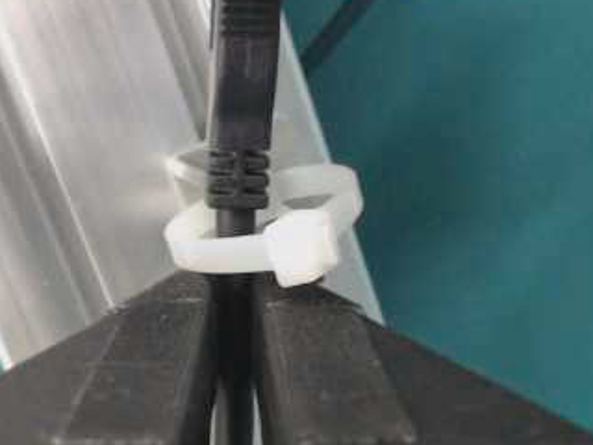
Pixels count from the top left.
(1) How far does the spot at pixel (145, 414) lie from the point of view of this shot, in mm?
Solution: It's 96mm away.
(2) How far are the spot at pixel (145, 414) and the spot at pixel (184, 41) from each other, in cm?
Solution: Around 11.1cm.
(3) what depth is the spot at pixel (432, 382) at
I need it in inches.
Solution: I'd say 4.0in.
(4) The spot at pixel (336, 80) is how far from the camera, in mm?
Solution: Roughly 225mm.
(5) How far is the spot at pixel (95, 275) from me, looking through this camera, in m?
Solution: Approximately 0.200m.
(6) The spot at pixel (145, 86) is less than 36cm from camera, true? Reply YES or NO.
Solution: YES
